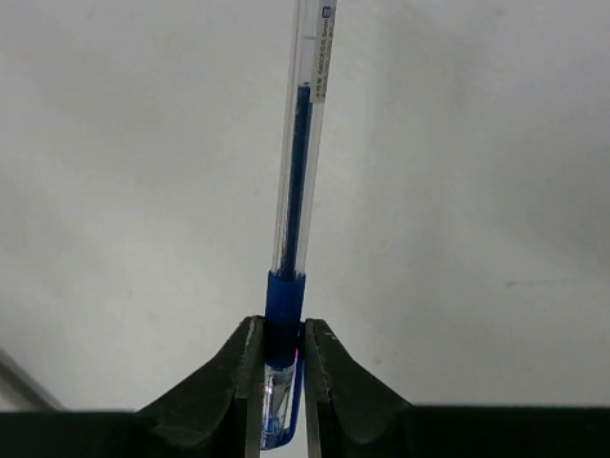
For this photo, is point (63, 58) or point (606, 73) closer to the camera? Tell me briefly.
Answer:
Of point (63, 58) and point (606, 73), the one in front from the camera's view is point (606, 73).
